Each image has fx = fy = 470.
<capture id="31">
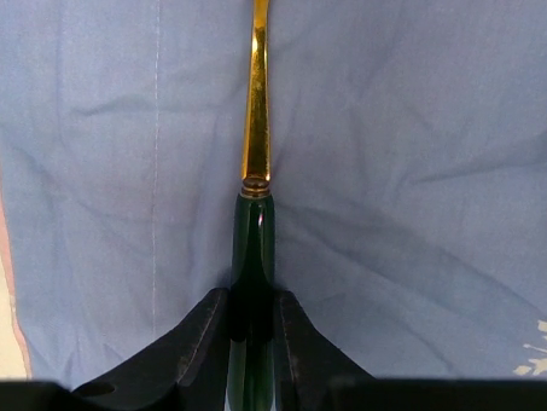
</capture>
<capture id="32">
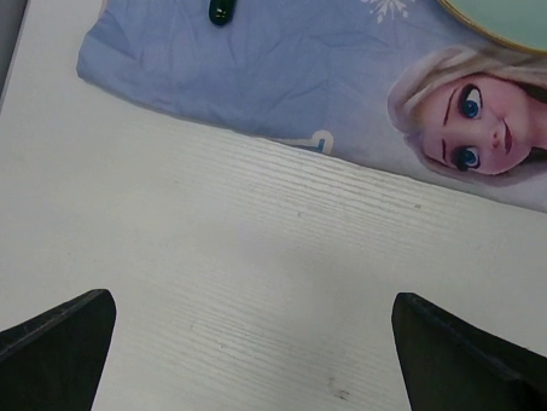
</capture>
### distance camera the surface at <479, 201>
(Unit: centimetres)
approximately 29.4 centimetres

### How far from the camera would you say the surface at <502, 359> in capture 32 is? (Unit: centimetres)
approximately 8.7 centimetres

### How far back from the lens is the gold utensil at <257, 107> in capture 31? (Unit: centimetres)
approximately 12.5 centimetres

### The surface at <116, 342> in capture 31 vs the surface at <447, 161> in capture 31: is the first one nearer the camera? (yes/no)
no

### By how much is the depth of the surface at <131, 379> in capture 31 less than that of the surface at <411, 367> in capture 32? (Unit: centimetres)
5.1 centimetres

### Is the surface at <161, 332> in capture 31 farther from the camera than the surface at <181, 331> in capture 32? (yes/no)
no

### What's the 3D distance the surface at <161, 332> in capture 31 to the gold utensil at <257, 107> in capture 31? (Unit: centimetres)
approximately 8.3 centimetres

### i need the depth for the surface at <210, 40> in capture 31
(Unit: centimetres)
approximately 12.5 centimetres

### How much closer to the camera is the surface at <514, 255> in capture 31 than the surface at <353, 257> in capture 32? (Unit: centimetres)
17.1 centimetres

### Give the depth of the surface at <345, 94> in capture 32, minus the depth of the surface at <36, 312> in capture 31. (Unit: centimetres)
13.7 centimetres

